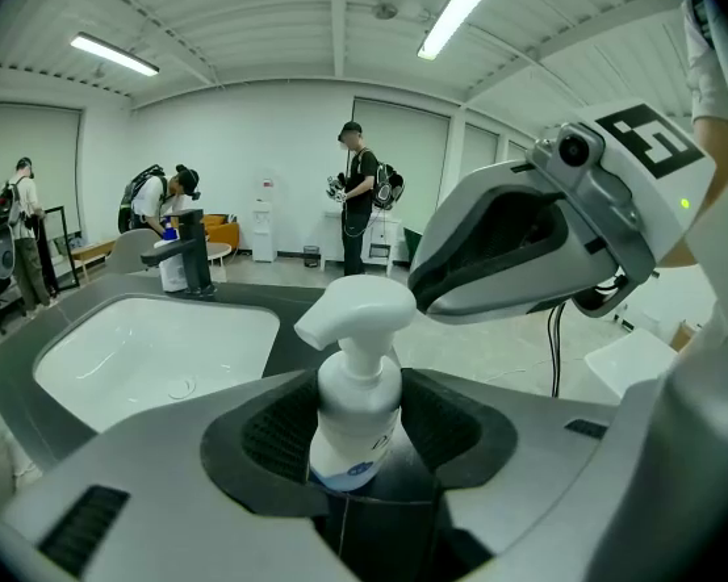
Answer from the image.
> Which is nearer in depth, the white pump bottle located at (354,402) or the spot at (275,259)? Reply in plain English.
Of the white pump bottle located at (354,402) and the spot at (275,259), the camera is closer to the white pump bottle located at (354,402).
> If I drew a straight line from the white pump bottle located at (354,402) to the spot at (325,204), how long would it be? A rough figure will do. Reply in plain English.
The distance from the white pump bottle located at (354,402) to the spot at (325,204) is 3.1 m.
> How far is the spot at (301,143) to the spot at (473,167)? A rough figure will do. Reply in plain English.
Between the spot at (301,143) and the spot at (473,167), the distance is 3.0 m.
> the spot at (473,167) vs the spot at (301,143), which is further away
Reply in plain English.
Between the spot at (473,167) and the spot at (301,143), the one lying at greater depth is the spot at (473,167).
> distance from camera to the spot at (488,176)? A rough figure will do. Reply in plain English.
The estimated depth of the spot at (488,176) from the camera is 0.1 m.
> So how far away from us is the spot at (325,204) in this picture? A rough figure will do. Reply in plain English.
The camera is separated from the spot at (325,204) by 2.8 m.
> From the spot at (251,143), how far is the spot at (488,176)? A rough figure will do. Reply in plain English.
The real-world distance between the spot at (251,143) and the spot at (488,176) is approximately 3.5 m.
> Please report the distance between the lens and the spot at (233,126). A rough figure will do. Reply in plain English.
The distance from the camera to the spot at (233,126) comes out to 2.1 m.
